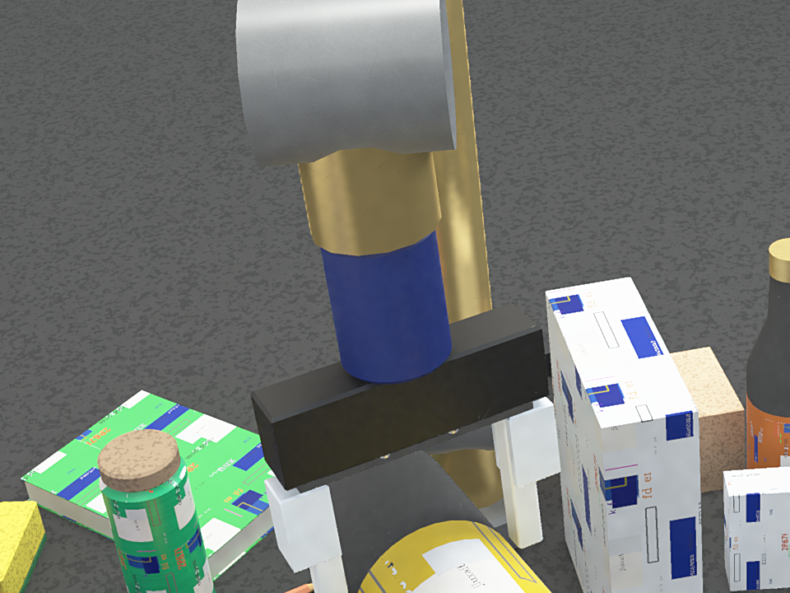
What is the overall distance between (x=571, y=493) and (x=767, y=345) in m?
0.169

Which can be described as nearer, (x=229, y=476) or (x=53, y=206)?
(x=229, y=476)

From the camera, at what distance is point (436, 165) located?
1058mm

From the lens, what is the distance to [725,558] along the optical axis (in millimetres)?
1136

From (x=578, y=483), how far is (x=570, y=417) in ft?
0.158

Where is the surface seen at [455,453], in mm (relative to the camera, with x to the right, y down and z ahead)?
(44, 113, 1152)

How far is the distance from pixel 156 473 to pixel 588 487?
0.291 meters

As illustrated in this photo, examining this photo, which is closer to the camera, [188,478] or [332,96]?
[332,96]

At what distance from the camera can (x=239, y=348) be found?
1471 millimetres

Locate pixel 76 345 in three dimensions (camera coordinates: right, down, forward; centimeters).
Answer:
(-30.1, 4.6, 150.9)

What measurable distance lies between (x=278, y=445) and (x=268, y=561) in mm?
543

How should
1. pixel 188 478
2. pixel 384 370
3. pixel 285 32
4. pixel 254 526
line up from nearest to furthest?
1. pixel 285 32
2. pixel 384 370
3. pixel 188 478
4. pixel 254 526

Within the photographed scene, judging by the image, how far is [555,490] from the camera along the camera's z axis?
4.069ft

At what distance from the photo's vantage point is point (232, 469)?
127.4 cm

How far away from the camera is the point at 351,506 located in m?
0.785

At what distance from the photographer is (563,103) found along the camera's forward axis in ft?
6.039

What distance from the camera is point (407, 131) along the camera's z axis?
2.036ft
